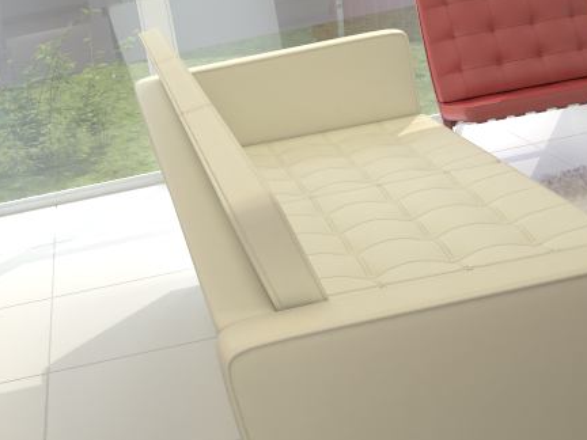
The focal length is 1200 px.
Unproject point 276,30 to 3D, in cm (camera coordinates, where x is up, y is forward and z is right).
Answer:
(89, 566, -8)

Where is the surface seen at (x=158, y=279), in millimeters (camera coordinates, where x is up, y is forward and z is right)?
(-213, 4421, -491)

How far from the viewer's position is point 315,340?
5.82 feet

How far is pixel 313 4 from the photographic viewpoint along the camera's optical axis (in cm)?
566

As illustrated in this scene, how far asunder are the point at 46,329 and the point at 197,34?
1976 mm

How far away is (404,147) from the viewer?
3889 millimetres

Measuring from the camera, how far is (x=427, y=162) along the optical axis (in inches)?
145

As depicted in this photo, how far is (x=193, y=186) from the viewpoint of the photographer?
2635 millimetres

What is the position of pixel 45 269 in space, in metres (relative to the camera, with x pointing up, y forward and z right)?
(-0.20, 4.75, -0.97)

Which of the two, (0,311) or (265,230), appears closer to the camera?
(265,230)

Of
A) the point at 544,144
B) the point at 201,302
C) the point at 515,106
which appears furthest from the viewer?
the point at 544,144

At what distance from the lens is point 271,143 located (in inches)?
165

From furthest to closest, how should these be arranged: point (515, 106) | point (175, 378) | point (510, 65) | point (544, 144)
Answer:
point (544, 144) → point (510, 65) → point (515, 106) → point (175, 378)

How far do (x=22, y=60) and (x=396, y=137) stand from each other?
7.22 ft

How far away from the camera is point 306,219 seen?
3287 mm

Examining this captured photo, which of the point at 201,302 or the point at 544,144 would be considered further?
the point at 544,144

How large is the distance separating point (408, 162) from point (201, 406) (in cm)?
96

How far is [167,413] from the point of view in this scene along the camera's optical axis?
3351 mm

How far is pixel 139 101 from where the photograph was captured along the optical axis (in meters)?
3.81

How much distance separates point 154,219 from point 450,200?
2.15 m

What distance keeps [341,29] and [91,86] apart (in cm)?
122

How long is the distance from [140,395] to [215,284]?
5.07ft

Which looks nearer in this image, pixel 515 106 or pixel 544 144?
pixel 515 106
